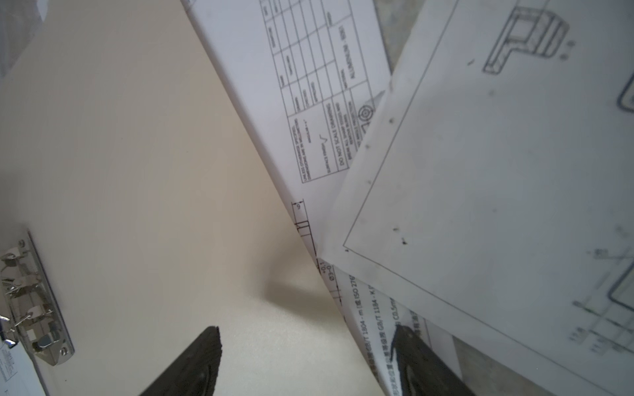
fingertips to the white line-drawn sheet at pixel (480, 220) along approach axis = 0.015 m
jaw alignment to the white line-drawn sheet at pixel (480, 220) = 0.070 m right, then 0.045 m up
